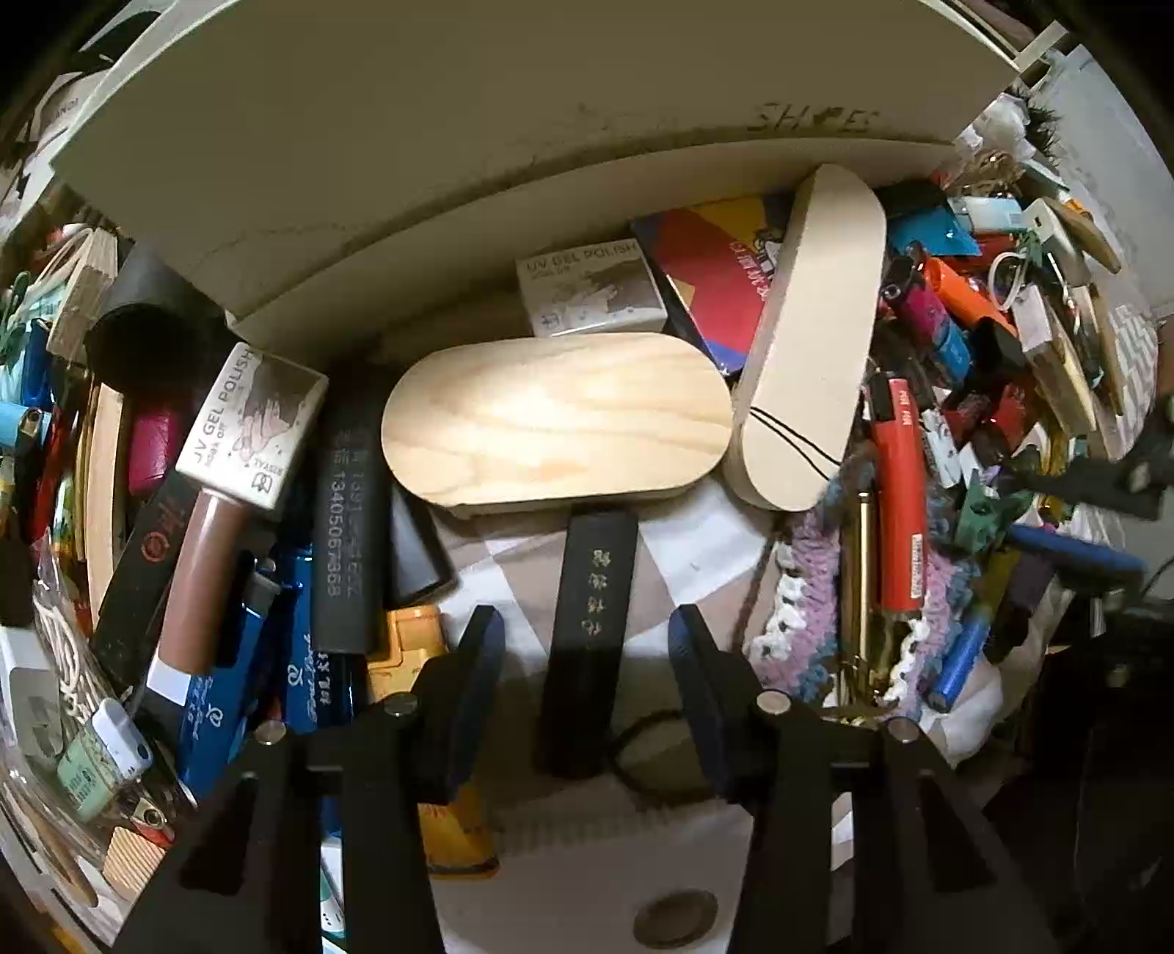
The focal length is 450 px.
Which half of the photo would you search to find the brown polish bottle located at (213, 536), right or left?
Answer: left
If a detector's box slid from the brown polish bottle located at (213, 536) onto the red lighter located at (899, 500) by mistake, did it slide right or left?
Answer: right
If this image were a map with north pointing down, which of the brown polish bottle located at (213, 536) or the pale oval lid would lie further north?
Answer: the brown polish bottle
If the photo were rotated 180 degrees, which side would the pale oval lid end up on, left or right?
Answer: left
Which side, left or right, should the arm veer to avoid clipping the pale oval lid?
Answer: left
